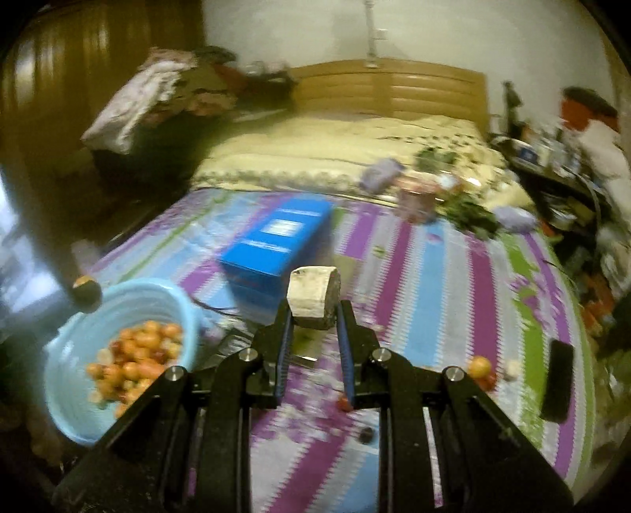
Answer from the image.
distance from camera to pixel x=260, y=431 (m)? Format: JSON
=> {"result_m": 0.260}
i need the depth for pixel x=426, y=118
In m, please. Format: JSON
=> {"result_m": 1.134}
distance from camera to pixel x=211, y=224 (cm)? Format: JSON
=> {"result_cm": 72.9}
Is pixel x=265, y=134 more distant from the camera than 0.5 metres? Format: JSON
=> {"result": true}
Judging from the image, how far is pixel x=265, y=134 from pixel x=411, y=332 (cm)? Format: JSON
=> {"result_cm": 125.4}
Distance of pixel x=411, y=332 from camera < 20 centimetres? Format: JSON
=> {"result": false}
